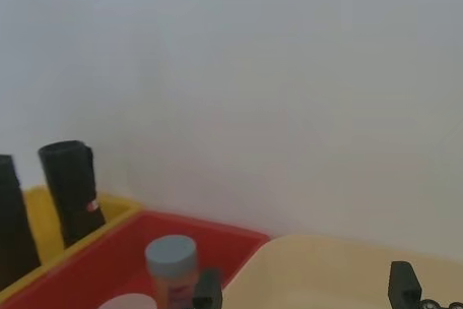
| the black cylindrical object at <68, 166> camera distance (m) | 0.411 |
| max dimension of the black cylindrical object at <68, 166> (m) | 0.103 |
